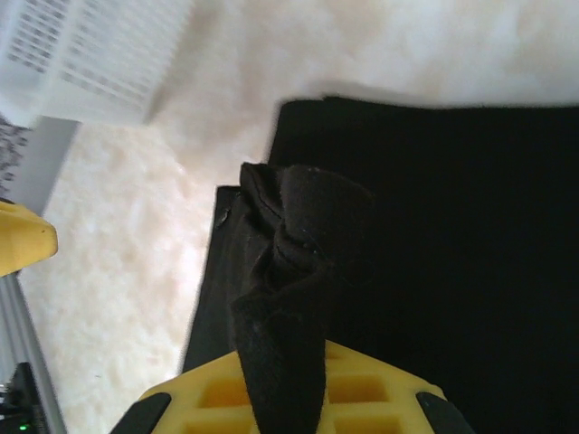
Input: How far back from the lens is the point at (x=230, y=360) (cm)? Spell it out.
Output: Eight centimetres.
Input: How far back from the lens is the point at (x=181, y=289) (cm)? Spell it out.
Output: Twenty-nine centimetres.
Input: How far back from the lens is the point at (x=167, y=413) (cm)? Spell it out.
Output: Six centimetres.
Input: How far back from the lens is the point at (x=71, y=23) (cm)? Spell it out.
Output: Twenty-eight centimetres.
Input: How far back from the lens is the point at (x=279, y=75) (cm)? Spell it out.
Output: Twenty-seven centimetres.
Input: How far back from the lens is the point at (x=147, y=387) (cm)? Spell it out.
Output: Thirty centimetres.
